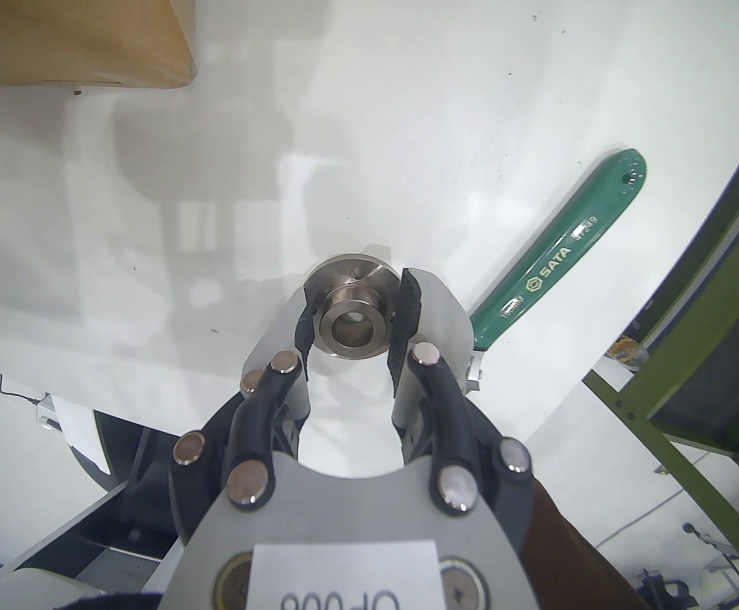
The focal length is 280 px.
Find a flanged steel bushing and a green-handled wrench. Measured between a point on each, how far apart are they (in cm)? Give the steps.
Flanged steel bushing: at (352, 336), depth: about 12.2 cm
Green-handled wrench: at (566, 248), depth: about 11.6 cm
Difference across the image: about 10.1 cm
Depth difference = 12.2 - 11.6 = 0.6 cm
Total distance = sqrt(difference across the image^2 + depth difference^2) = sqrt(10.1^2 + 0.6^2) = 10.1 cm
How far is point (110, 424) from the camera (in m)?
0.58
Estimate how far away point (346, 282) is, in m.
0.12
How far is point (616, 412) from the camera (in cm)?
41.2
